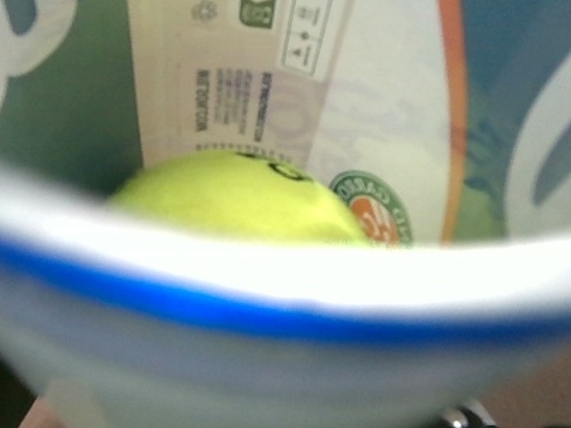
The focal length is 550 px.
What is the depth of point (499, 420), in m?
0.211
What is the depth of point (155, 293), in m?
0.100
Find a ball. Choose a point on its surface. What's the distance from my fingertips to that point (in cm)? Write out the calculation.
Where the fingertips would meet: at (199, 357), depth: about 16.4 cm
Ball: at (238, 196), depth: about 16.6 cm
Forward = object depth - fingertip depth = 16.6 - 16.4 = 0.2 cm
Right of the fingertips: about 1.2 cm
Down from the fingertips: about -4.8 cm
Total distance = sqrt(forward^2 + right^2 + down^2) = sqrt(0.2^2 + 1.2^2 + (-4.8)^2) = 5.0 cm
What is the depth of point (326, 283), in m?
0.103
